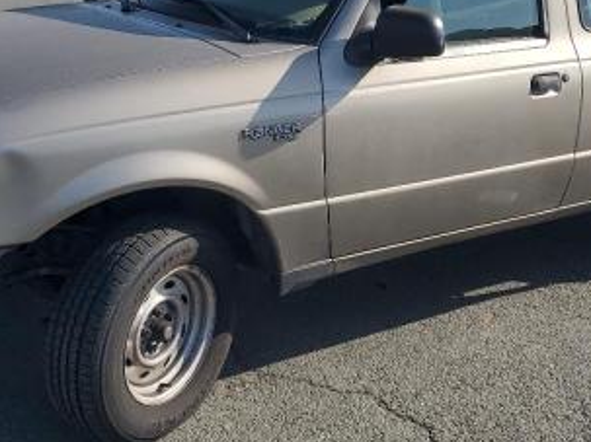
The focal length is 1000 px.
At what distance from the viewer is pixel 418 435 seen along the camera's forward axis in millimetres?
3666

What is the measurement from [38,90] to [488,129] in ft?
5.97

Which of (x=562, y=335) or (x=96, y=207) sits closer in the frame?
(x=96, y=207)

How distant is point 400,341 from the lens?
4375 millimetres

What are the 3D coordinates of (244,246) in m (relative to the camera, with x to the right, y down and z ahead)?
(-0.19, 0.09, 3.78)

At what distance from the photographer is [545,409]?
3847 mm

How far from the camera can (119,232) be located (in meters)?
3.37

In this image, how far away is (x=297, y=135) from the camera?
355 cm

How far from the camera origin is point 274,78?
138 inches

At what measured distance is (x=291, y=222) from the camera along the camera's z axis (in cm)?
364

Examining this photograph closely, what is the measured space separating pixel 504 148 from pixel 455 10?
24.1 inches

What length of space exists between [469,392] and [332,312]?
2.92 ft

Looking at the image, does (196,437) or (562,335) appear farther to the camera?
(562,335)

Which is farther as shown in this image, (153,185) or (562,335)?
(562,335)

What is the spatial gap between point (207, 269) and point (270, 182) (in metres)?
0.38

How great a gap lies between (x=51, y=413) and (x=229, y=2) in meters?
1.76

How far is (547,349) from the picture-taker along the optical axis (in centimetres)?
433

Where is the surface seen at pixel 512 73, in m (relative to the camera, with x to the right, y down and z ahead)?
(0.90, -0.62, 4.09)

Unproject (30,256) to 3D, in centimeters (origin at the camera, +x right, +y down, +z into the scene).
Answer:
(-90, 12, 346)

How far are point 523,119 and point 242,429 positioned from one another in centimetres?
172

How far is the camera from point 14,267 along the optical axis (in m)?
3.40
